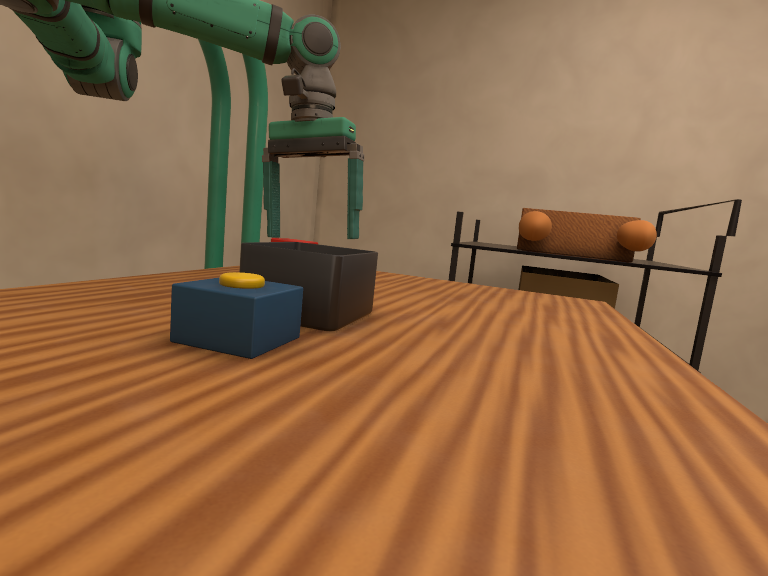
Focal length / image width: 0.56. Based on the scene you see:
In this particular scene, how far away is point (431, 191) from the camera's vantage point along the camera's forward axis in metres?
3.136

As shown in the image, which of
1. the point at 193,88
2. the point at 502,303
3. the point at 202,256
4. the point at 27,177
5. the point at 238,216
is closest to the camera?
the point at 502,303

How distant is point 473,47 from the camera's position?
9.683ft

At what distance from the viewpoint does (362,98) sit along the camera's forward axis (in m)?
3.209

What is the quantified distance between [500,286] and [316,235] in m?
1.438

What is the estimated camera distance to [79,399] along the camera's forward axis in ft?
0.822

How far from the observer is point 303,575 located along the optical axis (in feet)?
0.473

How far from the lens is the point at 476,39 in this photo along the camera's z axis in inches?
115.77

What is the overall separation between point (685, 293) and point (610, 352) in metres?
2.775

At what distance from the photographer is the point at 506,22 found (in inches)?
113.24

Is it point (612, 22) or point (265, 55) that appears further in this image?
point (612, 22)

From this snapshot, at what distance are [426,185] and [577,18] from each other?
1.369 meters

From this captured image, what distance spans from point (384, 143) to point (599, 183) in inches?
57.98

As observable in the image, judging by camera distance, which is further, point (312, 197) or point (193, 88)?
point (312, 197)

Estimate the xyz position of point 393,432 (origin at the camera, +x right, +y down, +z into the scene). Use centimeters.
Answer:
(0.5, 8.2, 25.0)

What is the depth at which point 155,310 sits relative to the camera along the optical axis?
18.51 inches

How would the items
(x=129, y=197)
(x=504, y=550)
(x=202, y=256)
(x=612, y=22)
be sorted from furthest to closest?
(x=612, y=22)
(x=202, y=256)
(x=129, y=197)
(x=504, y=550)

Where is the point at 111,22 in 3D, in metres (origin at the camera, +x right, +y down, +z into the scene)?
(-0.569, -0.555, 0.923)

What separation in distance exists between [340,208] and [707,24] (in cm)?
252.1

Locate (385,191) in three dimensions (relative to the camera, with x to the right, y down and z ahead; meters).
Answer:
(0.011, -0.706, 3.234)

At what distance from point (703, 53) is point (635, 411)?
3.182 meters

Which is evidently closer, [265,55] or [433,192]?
[265,55]

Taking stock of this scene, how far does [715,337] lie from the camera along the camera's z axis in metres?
2.724
